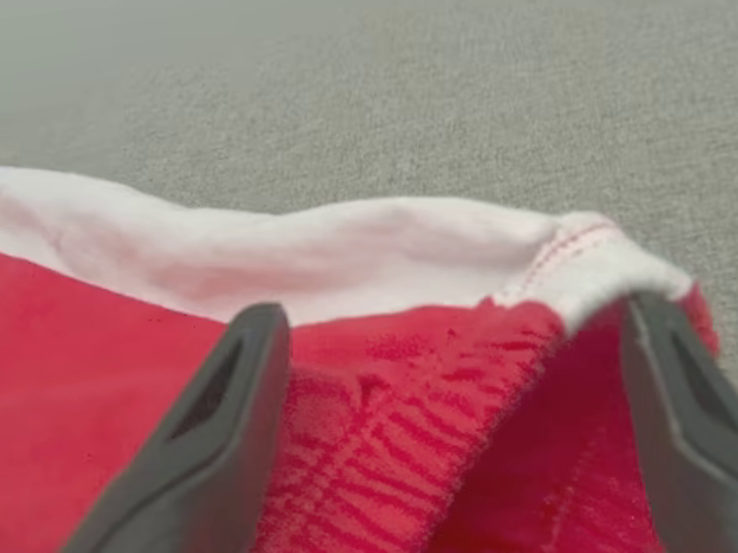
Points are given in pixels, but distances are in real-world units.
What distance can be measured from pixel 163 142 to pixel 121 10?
0.441 m

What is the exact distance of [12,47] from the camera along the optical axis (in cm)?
71.9

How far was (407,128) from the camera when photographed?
0.243 m

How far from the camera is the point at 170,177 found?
0.271 m

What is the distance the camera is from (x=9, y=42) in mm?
716

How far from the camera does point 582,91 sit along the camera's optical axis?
0.225 metres

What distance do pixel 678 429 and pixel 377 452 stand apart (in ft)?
0.122

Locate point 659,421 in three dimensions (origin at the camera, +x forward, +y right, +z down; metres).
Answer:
(0.085, 0.030, 0.015)

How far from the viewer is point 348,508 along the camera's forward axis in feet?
0.322

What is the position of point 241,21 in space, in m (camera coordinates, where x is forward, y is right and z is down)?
(0.672, -0.103, -0.205)

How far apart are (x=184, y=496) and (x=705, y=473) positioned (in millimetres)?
49

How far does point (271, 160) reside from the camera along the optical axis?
25.5 centimetres

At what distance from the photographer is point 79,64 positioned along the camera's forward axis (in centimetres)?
71.9

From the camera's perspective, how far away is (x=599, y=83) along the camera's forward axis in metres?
0.225

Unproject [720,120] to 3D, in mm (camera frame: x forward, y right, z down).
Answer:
(195, 85, -38)
